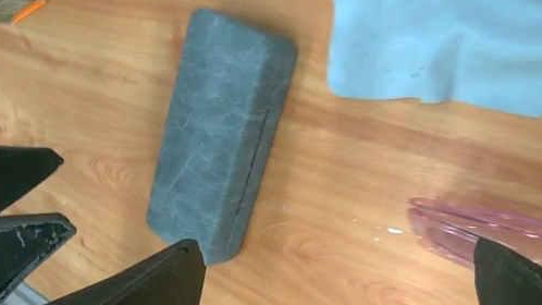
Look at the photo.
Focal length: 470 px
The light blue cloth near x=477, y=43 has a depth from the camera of 22.6 centimetres.
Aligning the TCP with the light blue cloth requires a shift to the right.
